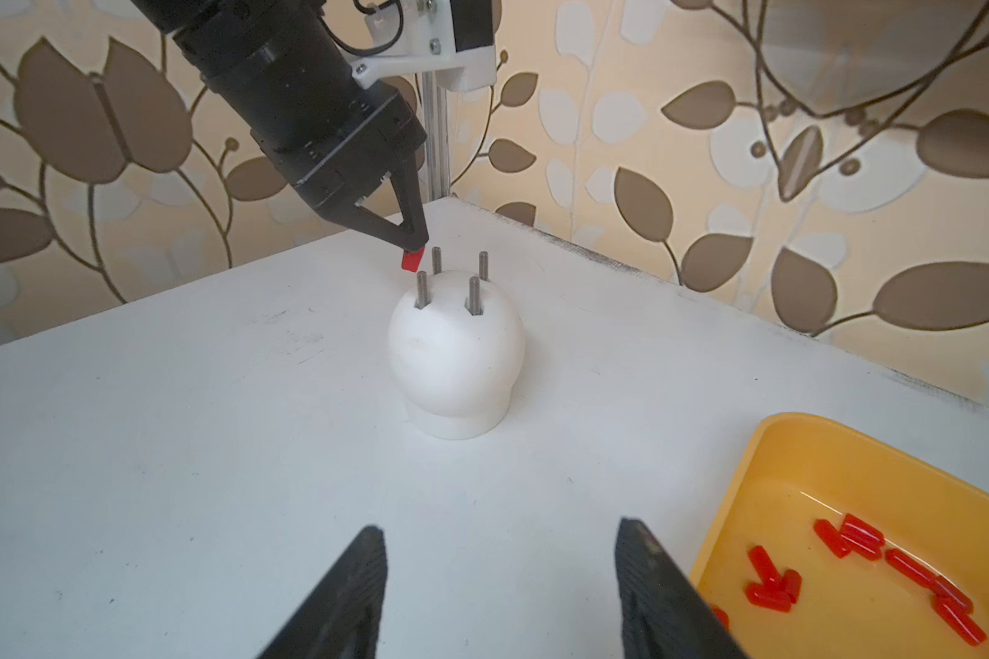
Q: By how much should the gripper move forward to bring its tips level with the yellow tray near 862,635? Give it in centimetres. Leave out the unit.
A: 8.0
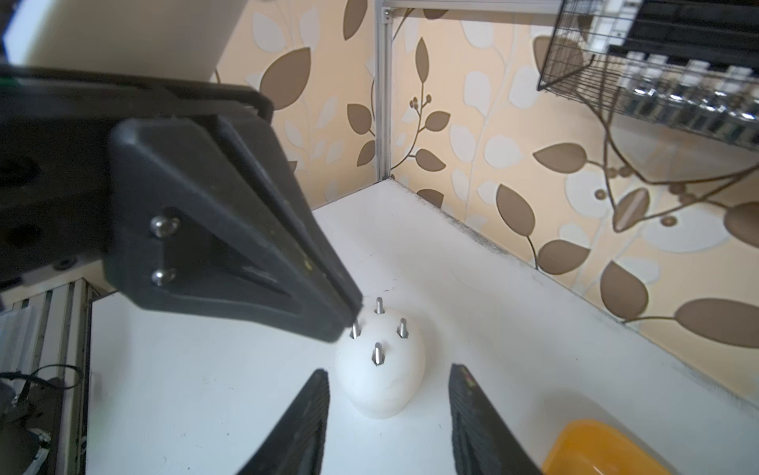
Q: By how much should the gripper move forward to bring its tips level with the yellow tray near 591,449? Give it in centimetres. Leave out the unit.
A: 11.2
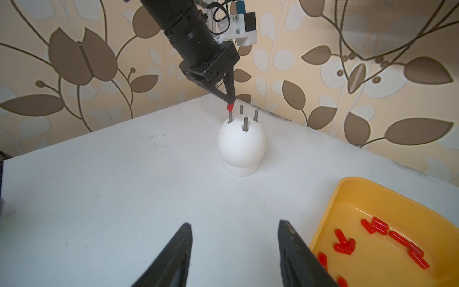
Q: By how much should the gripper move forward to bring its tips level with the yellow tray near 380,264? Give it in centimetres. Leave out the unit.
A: 7.9
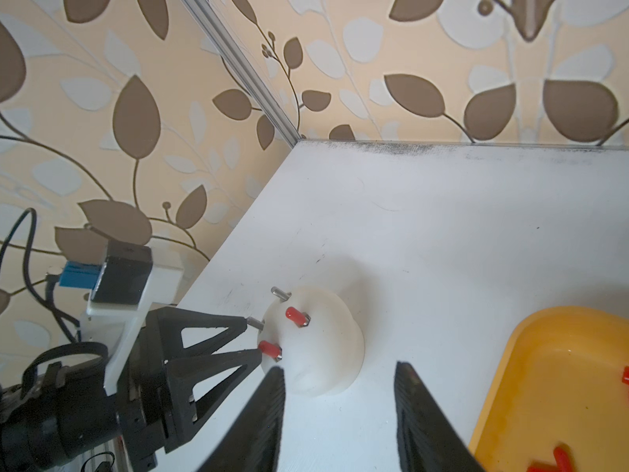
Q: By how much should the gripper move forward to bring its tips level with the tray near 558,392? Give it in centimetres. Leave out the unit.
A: 9.0
